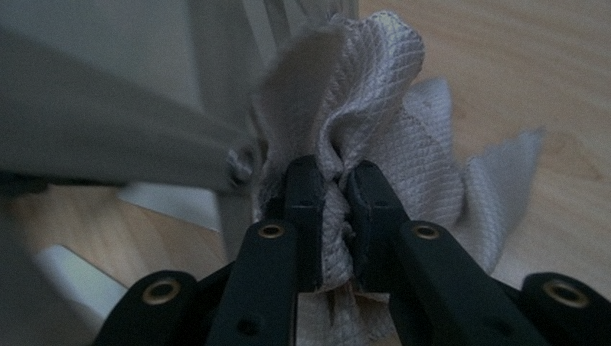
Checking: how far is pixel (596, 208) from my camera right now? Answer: 0.141m
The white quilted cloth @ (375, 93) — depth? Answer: 0.091m
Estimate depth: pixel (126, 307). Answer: 0.054m
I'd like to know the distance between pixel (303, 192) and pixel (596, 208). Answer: 0.144m
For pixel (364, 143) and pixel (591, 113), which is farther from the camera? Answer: pixel (591, 113)
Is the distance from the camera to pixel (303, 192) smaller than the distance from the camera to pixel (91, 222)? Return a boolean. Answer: true
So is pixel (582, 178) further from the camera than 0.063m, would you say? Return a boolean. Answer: true
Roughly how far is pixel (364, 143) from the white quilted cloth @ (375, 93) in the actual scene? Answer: 0.016m
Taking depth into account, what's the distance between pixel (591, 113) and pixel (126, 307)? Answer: 0.221m
